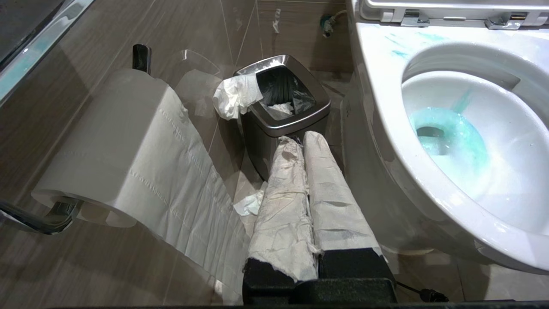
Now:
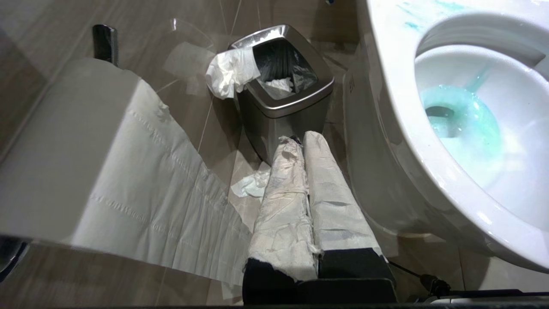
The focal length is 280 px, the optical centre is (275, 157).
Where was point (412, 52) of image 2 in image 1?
[399, 76]
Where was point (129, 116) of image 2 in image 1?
[159, 113]
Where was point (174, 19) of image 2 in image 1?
[185, 50]
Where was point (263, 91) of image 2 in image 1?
[265, 112]
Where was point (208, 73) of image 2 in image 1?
[215, 95]
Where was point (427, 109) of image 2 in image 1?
[418, 129]
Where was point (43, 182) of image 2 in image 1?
[95, 157]
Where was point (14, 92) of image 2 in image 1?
[63, 98]
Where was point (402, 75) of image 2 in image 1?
[391, 95]
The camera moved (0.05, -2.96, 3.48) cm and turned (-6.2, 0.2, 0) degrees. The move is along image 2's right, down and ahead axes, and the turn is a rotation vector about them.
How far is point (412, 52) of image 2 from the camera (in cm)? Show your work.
Same point in image 1: (399, 76)
Lens distortion: small
Corrected for the turn = (399, 76) rotated by (6.2, -0.2, 0) degrees = (403, 42)
Parallax in y = 42 - 52 = -10 px
Pixels from centre = 42 - 157 = -115 px
Depth = (focal length × move down - pixels from centre × move ahead) / parallax = (280 × (-2.96) - (-115) × 3.48) / (-10) = (-828.8 - (-400.2)) / (-10) = -428.6 / (-10) = 42.9 cm
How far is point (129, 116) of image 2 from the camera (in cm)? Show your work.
Same point in image 1: (159, 113)
Lens distortion: small
Corrected for the turn = (159, 113) rotated by (6.2, -0.2, 0) degrees = (155, 81)
Parallax in y = 81 - 116 = -35 px
Pixels from centre = 81 - 157 = -76 px
Depth = (focal length × move down - pixels from centre × move ahead) / parallax = (280 × (-2.96) - (-76) × 3.48) / (-35) = (-828.8 - (-264.48)) / (-35) = -564.32 / (-35) = 16.1 cm
